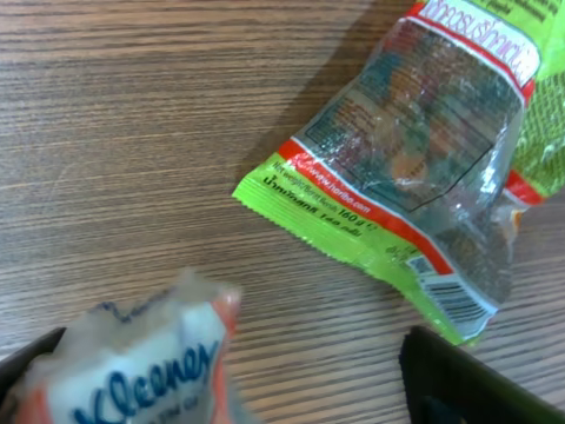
Estimate how far the barcode at pixel <465, 306> sits to the left or right of the gripper tips. Answer in a sentence.
The lateral move that lines the hand up with the barcode at pixel <465, 306> is 10 centimeters to the right.
Along the approach direction, how far is the barcode at pixel <465, 306> past the fingertips? Answer in a sentence.
The forward offset of the barcode at pixel <465, 306> from the gripper's fingertips along the tool axis is 7 centimeters.
